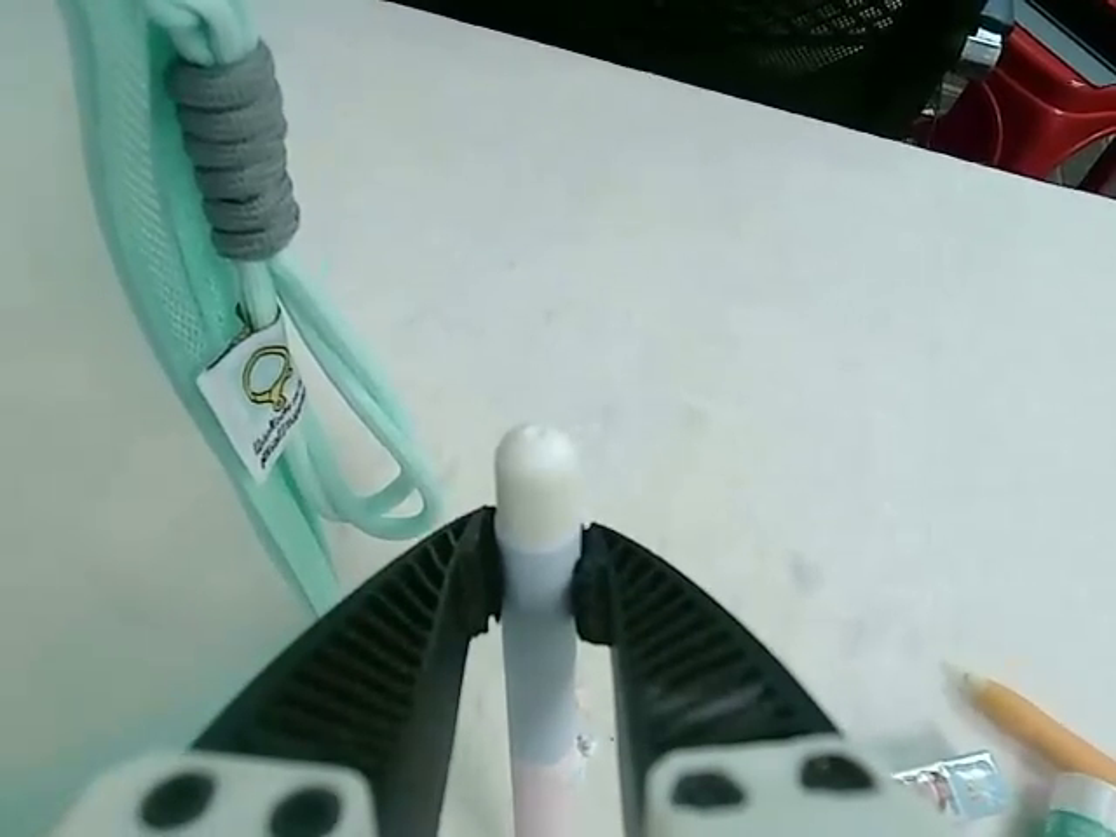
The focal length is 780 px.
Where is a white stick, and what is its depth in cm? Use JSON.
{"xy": [541, 518], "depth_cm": 12.3}
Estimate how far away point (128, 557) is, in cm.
24.4
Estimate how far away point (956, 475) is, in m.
0.302
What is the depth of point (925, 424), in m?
0.313
